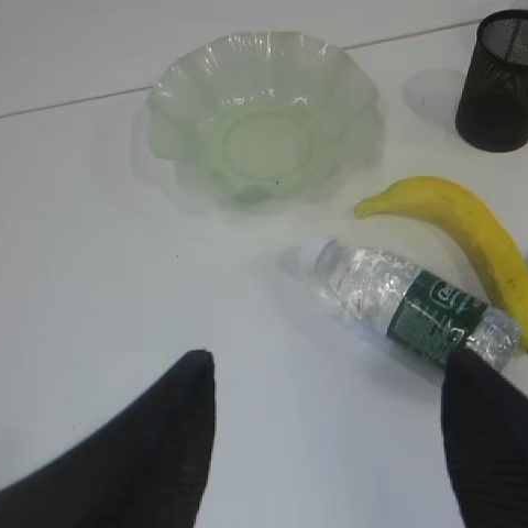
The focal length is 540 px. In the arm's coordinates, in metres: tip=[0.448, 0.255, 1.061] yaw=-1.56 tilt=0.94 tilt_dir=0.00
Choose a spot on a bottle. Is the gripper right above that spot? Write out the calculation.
Bottle: at (413, 305)
Going straight down, the gripper lands at: (314, 527)
Offset right in the image ≈ 0.068 m
Offset up in the image ≈ 0.138 m
Image right, in the arm's axes = (cos(yaw), sin(yaw)) = (cos(-1.56), sin(-1.56)) = (0.011, -1.000)
Image up, in the arm's axes = (-sin(yaw), cos(yaw)) = (1.000, 0.011)
Move = offset right * image right + offset up * image up = 0.068 * (0.011, -1.000) + 0.138 * (1.000, 0.011) = (0.139, -0.066) m
Target = tip + move = (0.448, 0.255) + (0.139, -0.066) = (0.587, 0.189) m
Distance to move = sqrt(0.139^2 + (-0.066)^2) = 0.154 m
Lined up (within 0.02 m)? 0.154 >= 0.02, so no
